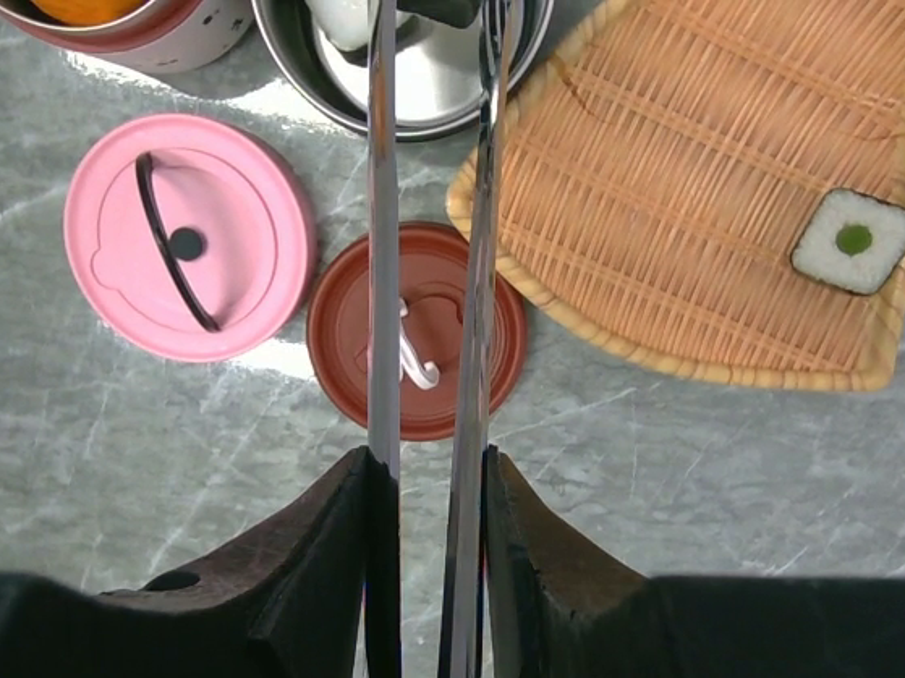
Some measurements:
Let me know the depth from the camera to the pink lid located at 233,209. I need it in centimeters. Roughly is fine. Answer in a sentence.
The pink lid located at 233,209 is at a depth of 31 cm.
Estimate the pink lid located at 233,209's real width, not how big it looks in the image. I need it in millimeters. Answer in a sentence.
The breadth of the pink lid located at 233,209 is about 122 mm.
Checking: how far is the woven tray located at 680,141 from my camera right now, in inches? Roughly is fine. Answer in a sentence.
Looking through the camera, the woven tray located at 680,141 is about 12 in away.
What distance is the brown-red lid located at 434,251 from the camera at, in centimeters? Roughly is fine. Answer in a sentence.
The brown-red lid located at 434,251 appears at a camera distance of 32 cm.
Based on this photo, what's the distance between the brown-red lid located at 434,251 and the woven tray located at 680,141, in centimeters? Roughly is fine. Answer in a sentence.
Measured in 3D, the distance from the brown-red lid located at 434,251 to the woven tray located at 680,141 is 13 cm.
